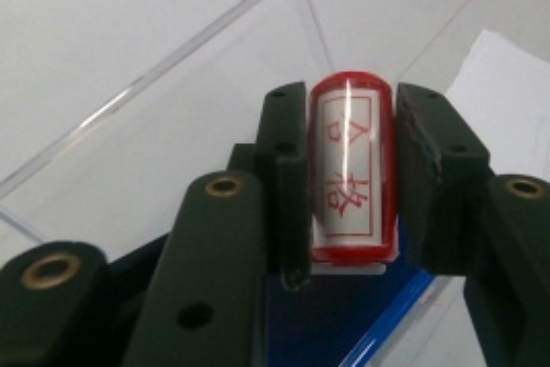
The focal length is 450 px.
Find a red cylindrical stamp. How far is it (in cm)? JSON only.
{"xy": [351, 140], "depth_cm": 10.6}
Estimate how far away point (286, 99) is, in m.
0.107
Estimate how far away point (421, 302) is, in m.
0.207
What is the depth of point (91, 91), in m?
0.263
